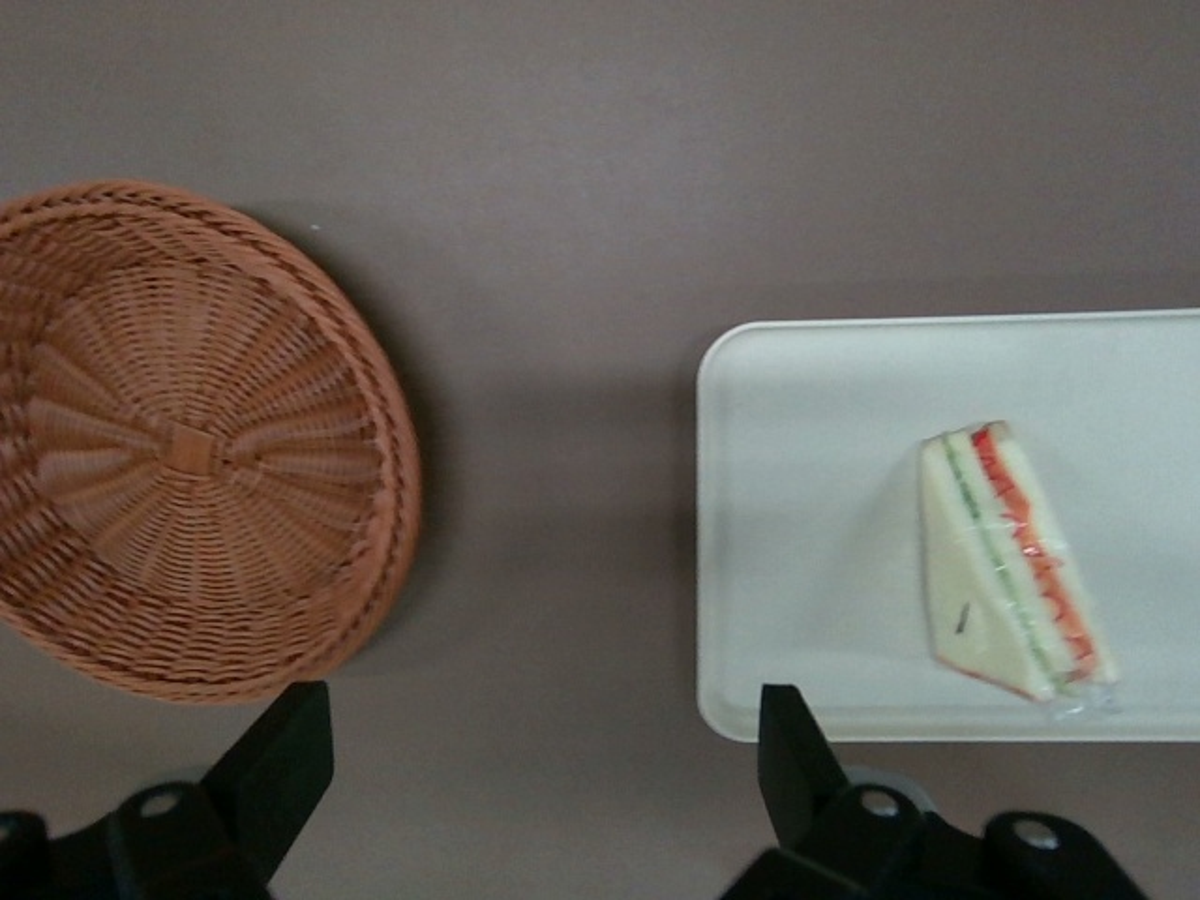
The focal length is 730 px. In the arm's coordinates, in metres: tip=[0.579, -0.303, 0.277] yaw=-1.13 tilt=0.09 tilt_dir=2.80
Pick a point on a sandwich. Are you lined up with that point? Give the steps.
Sandwich: pixel (1007, 563)
Spot straight below the gripper: (611, 441)
Error right in the image ≈ 0.206 m
Error up in the image ≈ -0.051 m
Image right, in the arm's axes = (cos(yaw), sin(yaw)) = (cos(-1.13), sin(-1.13)) = (0.427, -0.904)
Image up, in the arm's axes = (-sin(yaw), cos(yaw)) = (0.904, 0.427)
Move = error right · image right + error up · image up = 0.206 · (0.427, -0.904) + (-0.051) · (0.904, 0.427) = (0.042, -0.208) m
Goal = tip + move = (0.579, -0.303) + (0.042, -0.208) = (0.621, -0.511) m
Distance to move = √(0.042² + (-0.208)²) = 0.212 m
Lined up (within 0.02 m)? 0.212 ≥ 0.02, so no
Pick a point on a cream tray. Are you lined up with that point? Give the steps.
Cream tray: pixel (807, 469)
Spot straight below the gripper: (611, 441)
Error right in the image ≈ 0.115 m
Error up in the image ≈ -0.017 m
Image right, in the arm's axes = (cos(yaw), sin(yaw)) = (cos(-1.13), sin(-1.13)) = (0.427, -0.904)
Image up, in the arm's axes = (-sin(yaw), cos(yaw)) = (0.904, 0.427)
Move = error right · image right + error up · image up = 0.115 · (0.427, -0.904) + (-0.017) · (0.904, 0.427) = (0.034, -0.111) m
Goal = tip + move = (0.579, -0.303) + (0.034, -0.111) = (0.613, -0.414) m
Distance to move = √(0.034² + (-0.111)²) = 0.116 m
Lined up (within 0.02 m)? 0.116 ≥ 0.02, so no
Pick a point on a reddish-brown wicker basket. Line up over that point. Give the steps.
Reddish-brown wicker basket: pixel (180, 441)
Spot straight below the gripper: (611, 441)
Error right in the image ≈ -0.258 m
Error up in the image ≈ 0.001 m
Image right, in the arm's axes = (cos(yaw), sin(yaw)) = (cos(-1.13), sin(-1.13)) = (0.427, -0.904)
Image up, in the arm's axes = (-sin(yaw), cos(yaw)) = (0.904, 0.427)
Move = error right · image right + error up · image up = -0.258 · (0.427, -0.904) + 0.001 · (0.904, 0.427) = (-0.109, 0.234) m
Goal = tip + move = (0.579, -0.303) + (-0.109, 0.234) = (0.470, -0.069) m
Distance to move = √((-0.109)² + 0.234²) = 0.258 m
Lined up before moving (within 0.02 m)? 0.258 ≥ 0.02, so no
